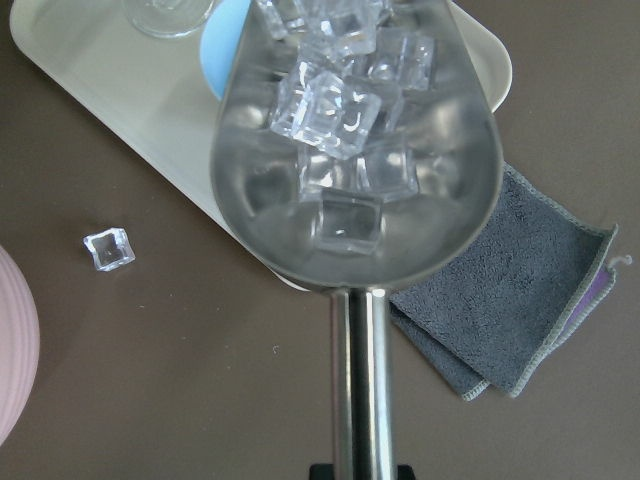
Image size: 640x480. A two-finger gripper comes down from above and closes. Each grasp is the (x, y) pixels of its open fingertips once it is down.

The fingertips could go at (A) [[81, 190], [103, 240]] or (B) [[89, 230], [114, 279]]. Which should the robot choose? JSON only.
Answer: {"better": "B", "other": "finger_hits_object"}

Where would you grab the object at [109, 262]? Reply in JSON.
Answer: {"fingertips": [[79, 266], [139, 234]]}

